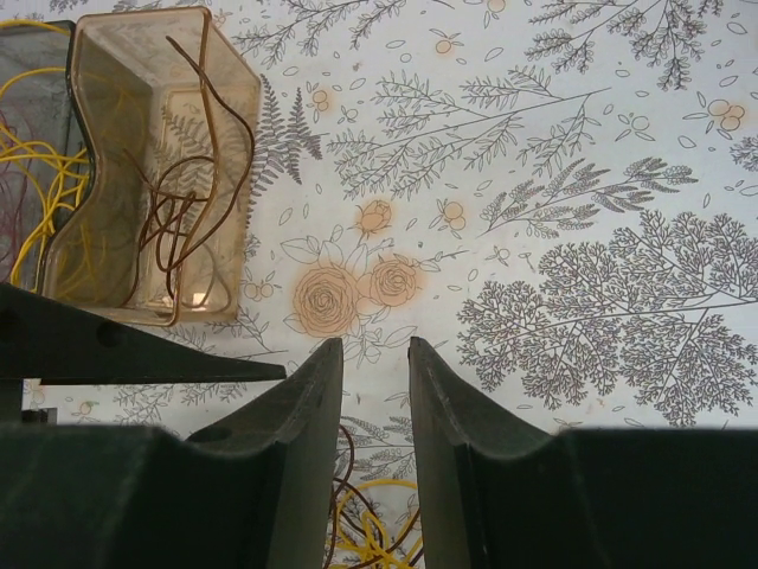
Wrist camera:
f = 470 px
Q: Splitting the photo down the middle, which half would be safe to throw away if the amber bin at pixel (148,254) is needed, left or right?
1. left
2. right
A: 2. right
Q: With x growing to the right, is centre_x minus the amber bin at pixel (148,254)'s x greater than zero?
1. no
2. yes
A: 2. yes
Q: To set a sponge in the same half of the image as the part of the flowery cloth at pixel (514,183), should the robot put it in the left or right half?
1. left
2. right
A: 2. right
